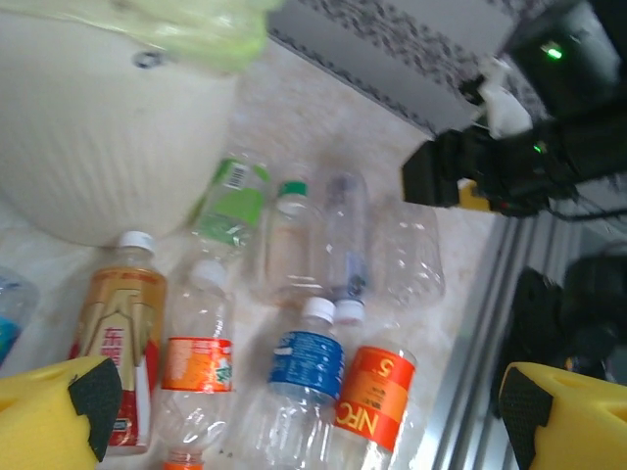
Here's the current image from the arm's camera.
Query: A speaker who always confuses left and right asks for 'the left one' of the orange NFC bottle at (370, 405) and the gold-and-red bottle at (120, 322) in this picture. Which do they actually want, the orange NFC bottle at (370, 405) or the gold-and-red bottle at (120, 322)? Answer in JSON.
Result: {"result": "the orange NFC bottle"}
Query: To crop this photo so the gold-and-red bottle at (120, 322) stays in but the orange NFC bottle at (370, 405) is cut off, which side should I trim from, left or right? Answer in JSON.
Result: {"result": "right"}
